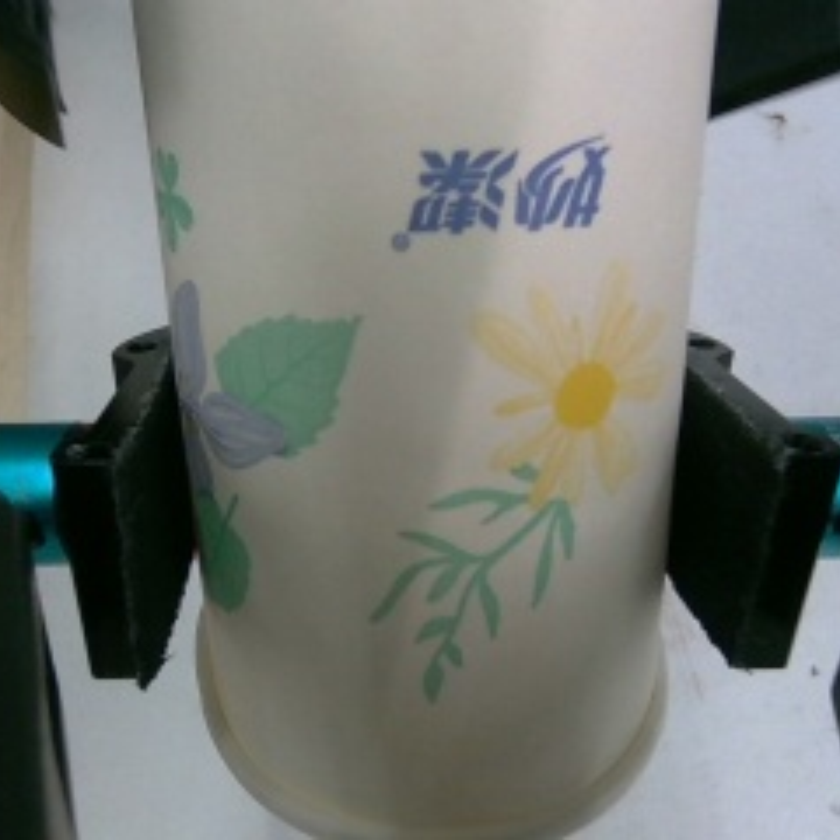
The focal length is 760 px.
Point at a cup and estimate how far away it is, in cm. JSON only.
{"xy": [428, 155], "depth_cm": 6.4}
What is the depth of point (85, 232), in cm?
22.8
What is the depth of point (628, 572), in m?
0.09
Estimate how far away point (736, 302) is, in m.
0.24
